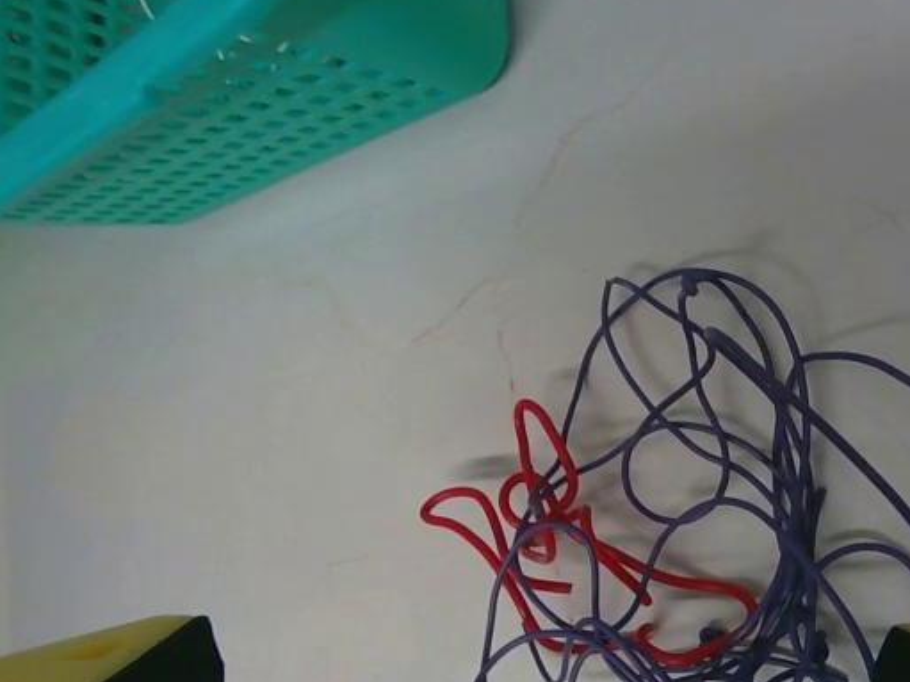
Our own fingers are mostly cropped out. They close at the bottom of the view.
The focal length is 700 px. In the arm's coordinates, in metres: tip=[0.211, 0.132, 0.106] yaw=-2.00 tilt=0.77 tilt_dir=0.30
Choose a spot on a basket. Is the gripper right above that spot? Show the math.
Basket: pixel (138, 100)
Where the gripper would land: (751, 565)
Offset right in the image ~ -0.098 m
Offset up in the image ~ 0.103 m
Image right, in the arm's axes = (cos(yaw), sin(yaw)) = (cos(-2.00), sin(-2.00)) = (-0.416, -0.909)
Image up, in the arm's axes = (-sin(yaw), cos(yaw)) = (0.909, -0.416)
Move = offset right * image right + offset up * image up = -0.098 * (-0.416, -0.909) + 0.103 * (0.909, -0.416) = (0.134, 0.046) m
Target = tip + move = (0.211, 0.132) + (0.134, 0.046) = (0.345, 0.178) m
Length of the move = sqrt(0.134**2 + 0.046**2) = 0.142 m
Lined up (within 0.02 m)? 0.142 >= 0.02, so no
